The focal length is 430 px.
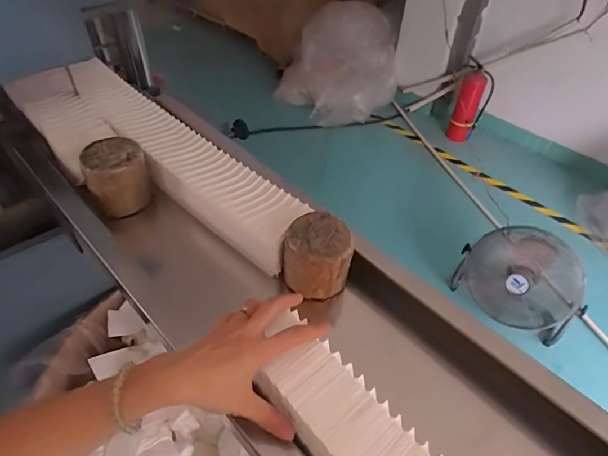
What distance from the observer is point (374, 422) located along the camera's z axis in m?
0.405

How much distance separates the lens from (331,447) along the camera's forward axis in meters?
0.384

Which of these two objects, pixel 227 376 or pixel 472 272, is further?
pixel 472 272

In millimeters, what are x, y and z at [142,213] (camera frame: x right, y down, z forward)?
(-282, -25, 749)

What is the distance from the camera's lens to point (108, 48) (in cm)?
97.0

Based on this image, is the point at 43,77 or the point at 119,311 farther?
the point at 119,311

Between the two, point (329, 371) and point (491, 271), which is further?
point (491, 271)

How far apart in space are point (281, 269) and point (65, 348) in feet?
2.055

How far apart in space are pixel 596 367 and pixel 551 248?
0.458m

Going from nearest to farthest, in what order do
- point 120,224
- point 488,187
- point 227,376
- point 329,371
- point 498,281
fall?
point 227,376 < point 329,371 < point 120,224 < point 498,281 < point 488,187

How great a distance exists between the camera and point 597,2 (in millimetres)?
2102

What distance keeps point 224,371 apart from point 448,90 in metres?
2.712

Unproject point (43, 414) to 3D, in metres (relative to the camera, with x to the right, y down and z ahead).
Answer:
(-0.210, 0.150, 0.347)

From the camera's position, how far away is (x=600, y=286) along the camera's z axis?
2.137m

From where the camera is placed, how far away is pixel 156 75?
4.165 ft

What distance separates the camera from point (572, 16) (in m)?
2.167

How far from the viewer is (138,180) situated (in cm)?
71.0

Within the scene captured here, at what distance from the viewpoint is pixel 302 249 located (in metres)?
0.578

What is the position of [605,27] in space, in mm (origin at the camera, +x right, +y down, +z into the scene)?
(1465, -976, 2094)

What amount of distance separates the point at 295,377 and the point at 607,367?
163.3 cm

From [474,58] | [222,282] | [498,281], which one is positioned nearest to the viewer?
[222,282]

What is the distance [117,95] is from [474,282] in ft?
4.640

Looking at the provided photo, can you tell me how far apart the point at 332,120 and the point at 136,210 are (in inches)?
84.24
